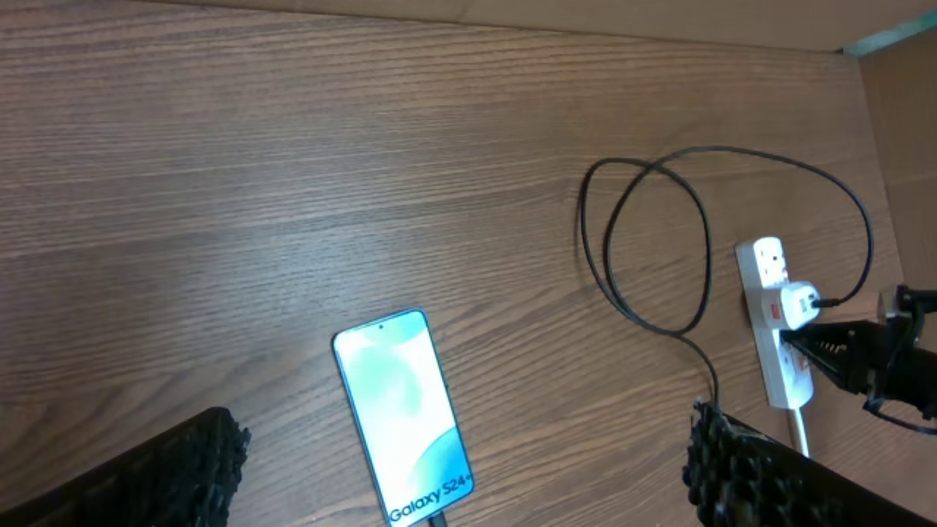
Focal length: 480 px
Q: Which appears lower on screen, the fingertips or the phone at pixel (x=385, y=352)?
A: the fingertips
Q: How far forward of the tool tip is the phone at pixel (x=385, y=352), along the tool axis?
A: ~22.9 cm
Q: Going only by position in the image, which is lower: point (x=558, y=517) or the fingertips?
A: point (x=558, y=517)
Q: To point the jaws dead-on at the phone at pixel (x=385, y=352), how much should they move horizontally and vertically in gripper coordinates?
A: left 6.4 cm, then down 15.0 cm
